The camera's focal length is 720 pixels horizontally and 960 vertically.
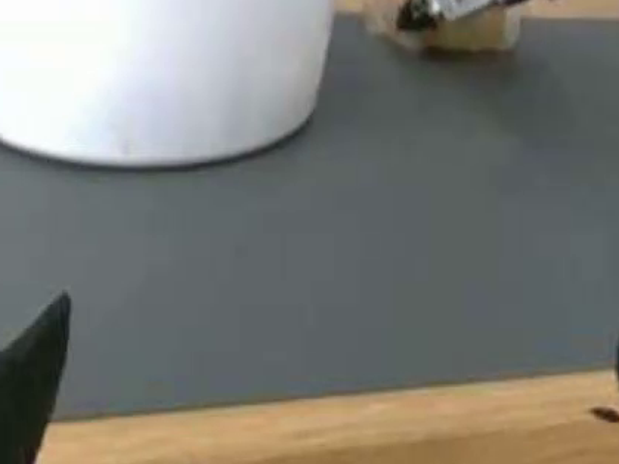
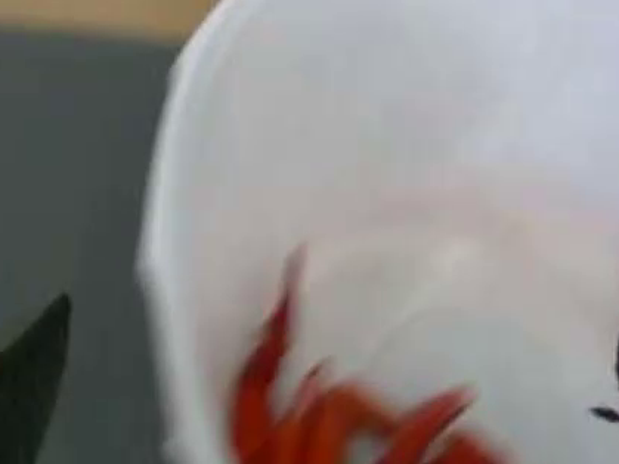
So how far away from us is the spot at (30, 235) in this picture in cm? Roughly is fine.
It's about 26 cm away.
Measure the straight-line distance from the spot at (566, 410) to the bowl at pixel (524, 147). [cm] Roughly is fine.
Looks like 7 cm.
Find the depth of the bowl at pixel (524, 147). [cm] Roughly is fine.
The depth is 26 cm.
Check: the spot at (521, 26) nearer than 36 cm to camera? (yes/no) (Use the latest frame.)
yes
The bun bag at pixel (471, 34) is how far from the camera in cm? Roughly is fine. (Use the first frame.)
Maybe 51 cm.
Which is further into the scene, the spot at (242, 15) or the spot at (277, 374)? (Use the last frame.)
Looks like the spot at (277, 374).
